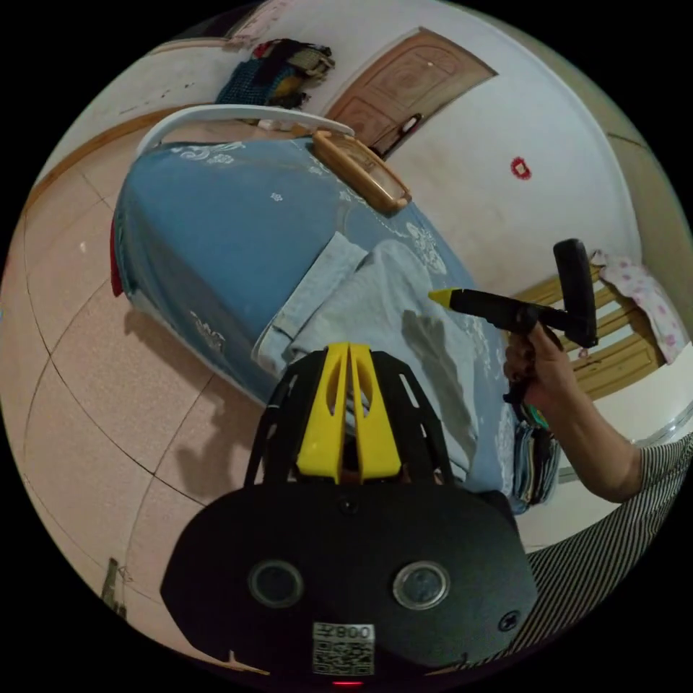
**So is pixel (502,408) further from the camera than 200cm, would you say? Answer yes or no.**
No

**Pixel (501,447) — depth? Give it in centimetres. Number only.**
79.1

**Could you check if pixel (220,483) is closer to the camera than 35cm? Answer yes or no.**
No

**What is the distance between the camera and pixel (491,355)? Give it in centimetres. Number only.**
100.2

**Quick one: pixel (480,242) nearer the lens than pixel (233,458)? Answer yes or no.**
No

